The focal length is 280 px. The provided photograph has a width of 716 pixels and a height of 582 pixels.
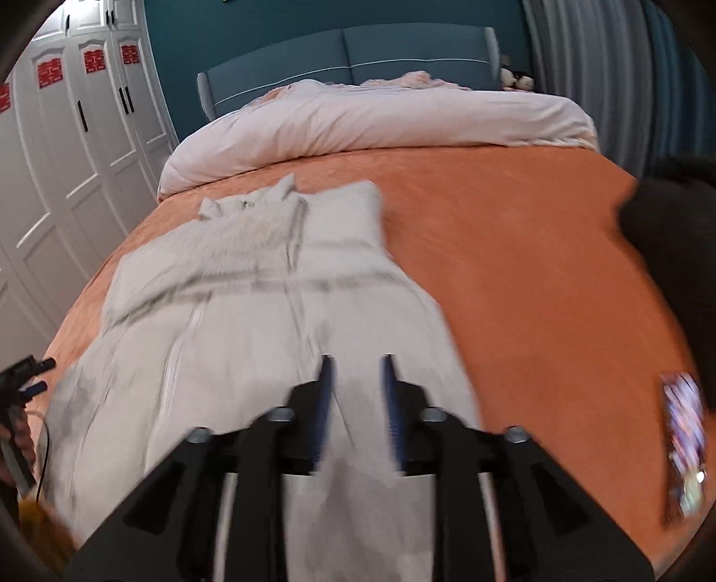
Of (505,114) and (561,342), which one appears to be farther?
(505,114)

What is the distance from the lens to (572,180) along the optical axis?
1.495 feet

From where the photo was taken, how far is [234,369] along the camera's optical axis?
201 millimetres

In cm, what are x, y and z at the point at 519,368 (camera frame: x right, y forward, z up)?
(14.0, 20.2, -6.6)

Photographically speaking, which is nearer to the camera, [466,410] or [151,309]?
[466,410]

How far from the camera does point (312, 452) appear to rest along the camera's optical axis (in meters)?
0.07

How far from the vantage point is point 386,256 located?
29.9cm

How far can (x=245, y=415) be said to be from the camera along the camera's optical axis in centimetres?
17.0

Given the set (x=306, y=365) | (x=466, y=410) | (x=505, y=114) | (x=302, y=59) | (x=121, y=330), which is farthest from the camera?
(x=302, y=59)

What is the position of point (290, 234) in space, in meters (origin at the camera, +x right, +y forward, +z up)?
(-0.084, 0.334, 0.072)

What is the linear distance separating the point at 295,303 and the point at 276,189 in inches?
12.85

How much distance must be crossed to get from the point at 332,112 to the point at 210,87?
1.27 m

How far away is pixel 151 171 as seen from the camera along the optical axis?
1328 millimetres

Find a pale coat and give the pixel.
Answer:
(269,305)

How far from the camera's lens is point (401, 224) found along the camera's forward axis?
1.301 feet

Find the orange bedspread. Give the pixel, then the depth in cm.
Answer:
(515, 269), 28.9 cm

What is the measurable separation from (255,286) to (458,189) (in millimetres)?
394

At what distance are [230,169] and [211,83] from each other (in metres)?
1.09

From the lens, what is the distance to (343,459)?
0.14 m
